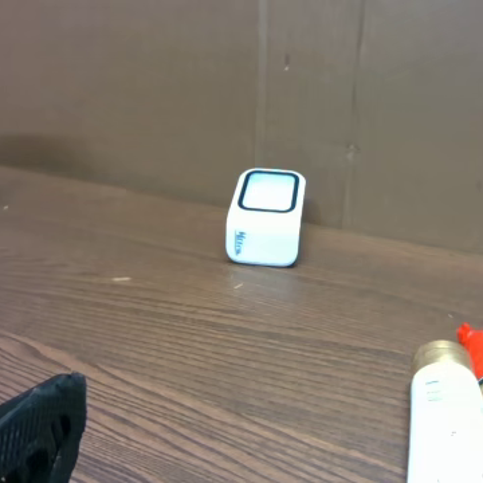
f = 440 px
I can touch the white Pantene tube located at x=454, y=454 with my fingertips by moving 9.3 centimeters to the right, 14.9 centimeters down and 10.8 centimeters forward.
